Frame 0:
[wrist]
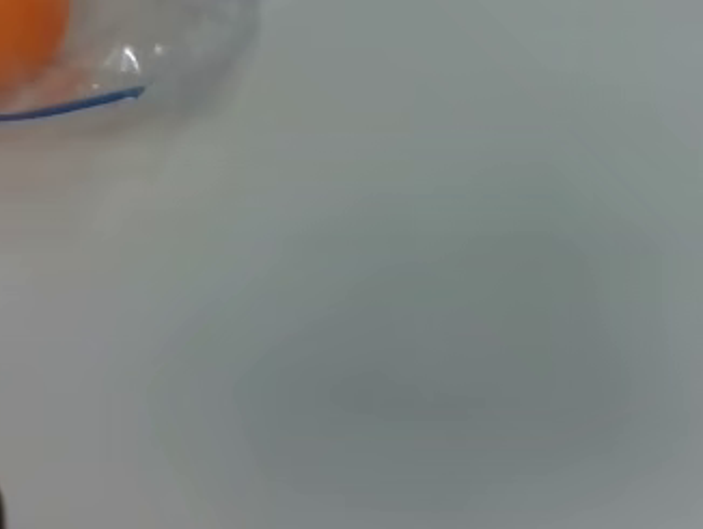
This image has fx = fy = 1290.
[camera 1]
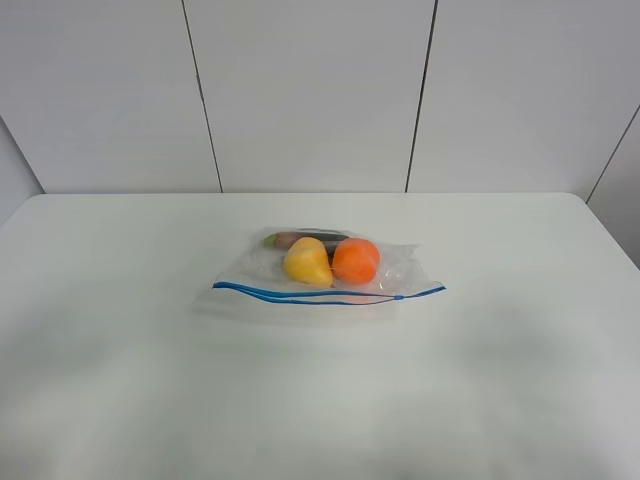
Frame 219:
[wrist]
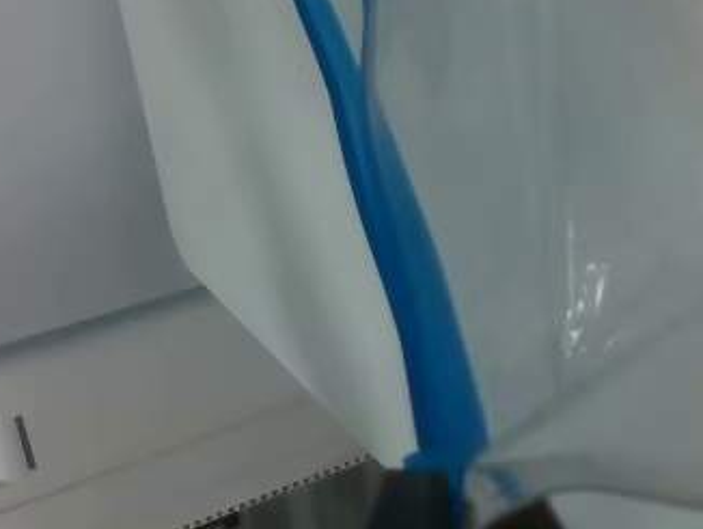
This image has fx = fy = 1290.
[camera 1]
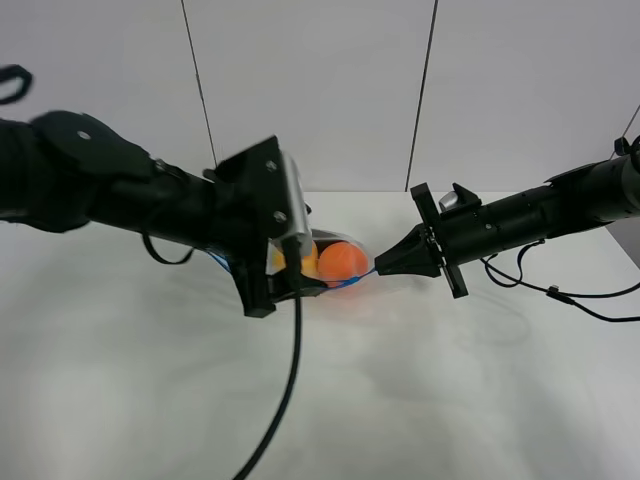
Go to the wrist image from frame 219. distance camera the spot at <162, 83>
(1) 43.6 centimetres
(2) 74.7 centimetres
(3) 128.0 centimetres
(2) 74.7 centimetres
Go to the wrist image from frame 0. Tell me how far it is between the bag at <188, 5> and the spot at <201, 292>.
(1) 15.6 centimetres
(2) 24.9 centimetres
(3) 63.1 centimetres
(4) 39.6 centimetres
(1) 15.6 centimetres
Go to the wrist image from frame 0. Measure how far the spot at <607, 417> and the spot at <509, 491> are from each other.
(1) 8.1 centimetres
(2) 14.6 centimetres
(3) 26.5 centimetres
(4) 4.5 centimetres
(4) 4.5 centimetres
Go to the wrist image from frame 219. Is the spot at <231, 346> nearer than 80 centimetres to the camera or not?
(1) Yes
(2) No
(2) No
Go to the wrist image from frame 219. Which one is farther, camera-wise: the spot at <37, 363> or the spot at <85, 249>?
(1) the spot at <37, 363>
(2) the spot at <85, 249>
(1) the spot at <37, 363>
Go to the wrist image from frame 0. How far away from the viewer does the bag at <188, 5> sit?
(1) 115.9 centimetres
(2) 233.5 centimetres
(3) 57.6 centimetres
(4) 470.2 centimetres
(3) 57.6 centimetres
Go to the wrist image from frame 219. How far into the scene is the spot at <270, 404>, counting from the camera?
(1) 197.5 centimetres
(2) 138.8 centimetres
(2) 138.8 centimetres
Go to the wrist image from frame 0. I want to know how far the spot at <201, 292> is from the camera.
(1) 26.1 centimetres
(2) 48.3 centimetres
(2) 48.3 centimetres
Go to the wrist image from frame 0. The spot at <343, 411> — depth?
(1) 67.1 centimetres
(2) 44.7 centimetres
(2) 44.7 centimetres
